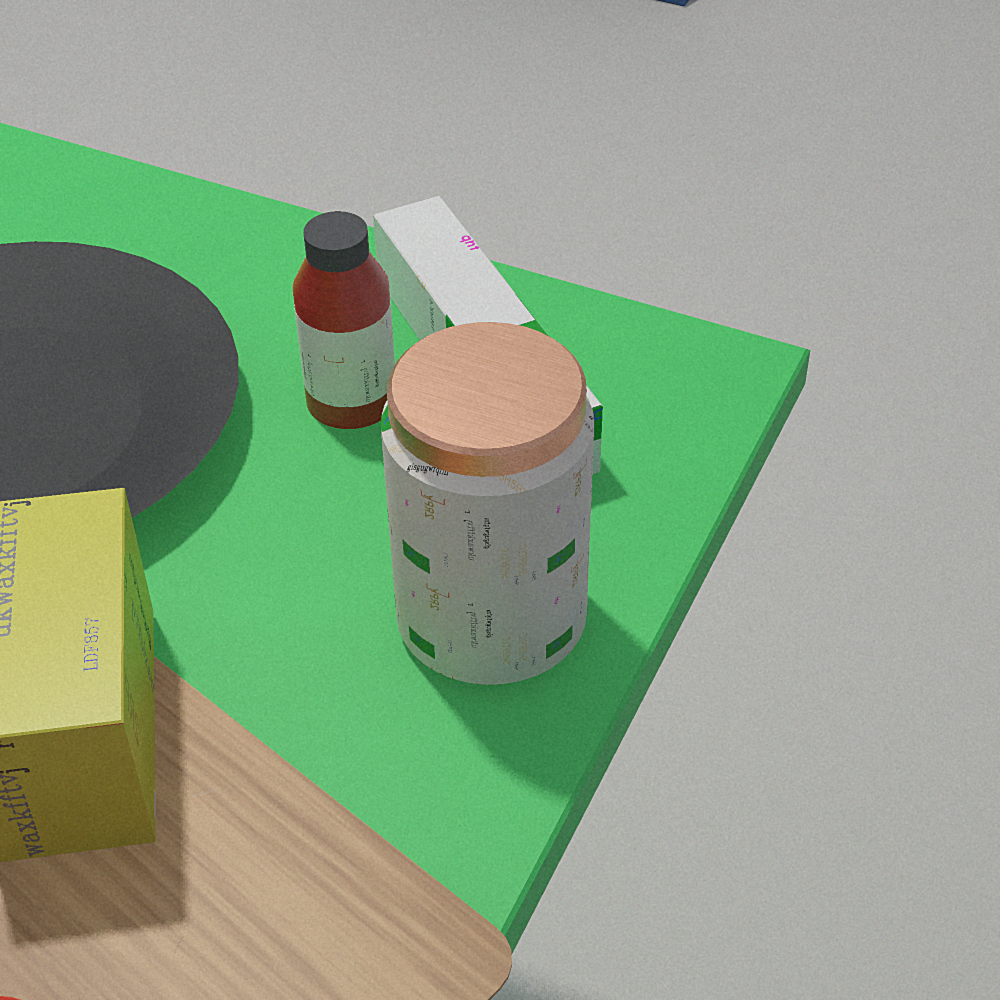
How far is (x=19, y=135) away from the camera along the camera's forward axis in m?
1.052

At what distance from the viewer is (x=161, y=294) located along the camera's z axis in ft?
2.988

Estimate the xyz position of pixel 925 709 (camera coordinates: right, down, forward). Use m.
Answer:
(0.380, 0.187, 1.544)

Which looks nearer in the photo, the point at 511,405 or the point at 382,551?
the point at 511,405

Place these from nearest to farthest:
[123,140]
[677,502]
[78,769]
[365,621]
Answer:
1. [78,769]
2. [365,621]
3. [677,502]
4. [123,140]

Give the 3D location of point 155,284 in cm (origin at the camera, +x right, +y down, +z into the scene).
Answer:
(-18.2, -11.4, 91.5)

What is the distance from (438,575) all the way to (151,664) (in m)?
0.140

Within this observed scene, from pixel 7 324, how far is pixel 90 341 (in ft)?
0.157

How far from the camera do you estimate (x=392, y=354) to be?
85.6cm

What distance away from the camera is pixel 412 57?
2316 millimetres

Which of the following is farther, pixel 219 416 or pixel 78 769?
pixel 219 416

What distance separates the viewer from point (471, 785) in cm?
71.4

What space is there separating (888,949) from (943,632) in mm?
344

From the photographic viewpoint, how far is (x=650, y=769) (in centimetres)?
150.2

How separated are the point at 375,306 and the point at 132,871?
0.288m

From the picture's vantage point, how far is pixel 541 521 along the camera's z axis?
68.0 centimetres

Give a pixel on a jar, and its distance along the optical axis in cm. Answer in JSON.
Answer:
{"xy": [489, 500], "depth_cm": 66.3}

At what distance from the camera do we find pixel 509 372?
681mm
